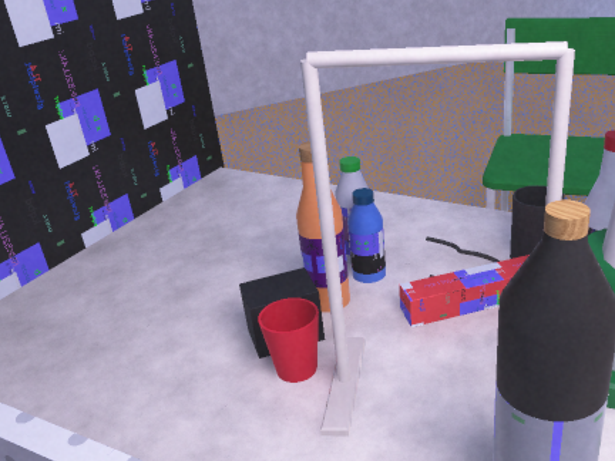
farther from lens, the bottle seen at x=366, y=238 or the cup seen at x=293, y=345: The bottle.
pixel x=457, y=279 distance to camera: 86.1 cm.
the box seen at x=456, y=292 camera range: 84.1 cm.
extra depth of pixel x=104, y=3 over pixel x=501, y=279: 26.7 cm.
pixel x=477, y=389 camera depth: 73.3 cm.
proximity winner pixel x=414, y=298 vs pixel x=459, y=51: Pixel x=459, y=51.
